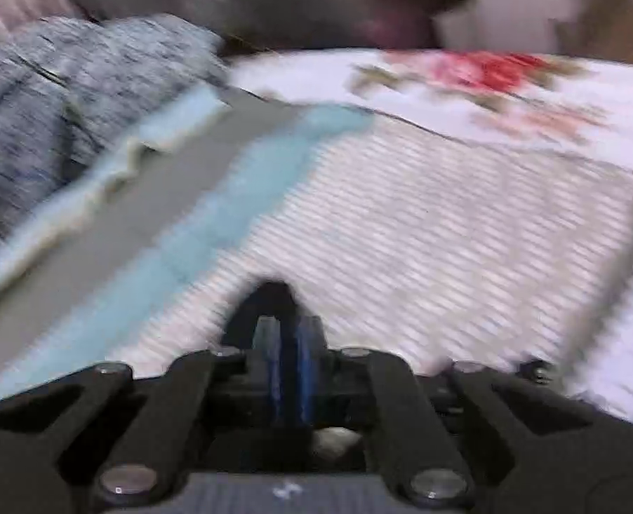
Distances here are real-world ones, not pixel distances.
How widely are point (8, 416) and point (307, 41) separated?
2.345ft

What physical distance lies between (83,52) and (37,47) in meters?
0.140

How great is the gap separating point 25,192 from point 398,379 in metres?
0.687

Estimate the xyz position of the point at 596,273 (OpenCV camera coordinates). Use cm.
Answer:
(16.0, 1.2, 26.8)

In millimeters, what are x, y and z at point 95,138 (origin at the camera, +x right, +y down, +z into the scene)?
(-304, -160, 665)

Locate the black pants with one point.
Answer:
(269,299)

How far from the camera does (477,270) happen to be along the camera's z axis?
30.8 centimetres

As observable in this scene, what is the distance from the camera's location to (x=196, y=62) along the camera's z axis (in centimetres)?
68.5

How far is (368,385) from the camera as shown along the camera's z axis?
0.092 m

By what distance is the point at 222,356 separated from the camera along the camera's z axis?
0.328 feet

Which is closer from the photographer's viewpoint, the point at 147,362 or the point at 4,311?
the point at 147,362

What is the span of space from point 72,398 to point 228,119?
55.7cm

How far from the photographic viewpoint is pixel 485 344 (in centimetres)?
27.1

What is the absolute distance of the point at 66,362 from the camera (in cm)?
40.7

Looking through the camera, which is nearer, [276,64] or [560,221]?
[560,221]

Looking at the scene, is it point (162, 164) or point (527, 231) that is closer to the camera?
point (527, 231)

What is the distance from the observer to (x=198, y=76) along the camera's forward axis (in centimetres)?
68.1

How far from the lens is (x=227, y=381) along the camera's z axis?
0.096 m
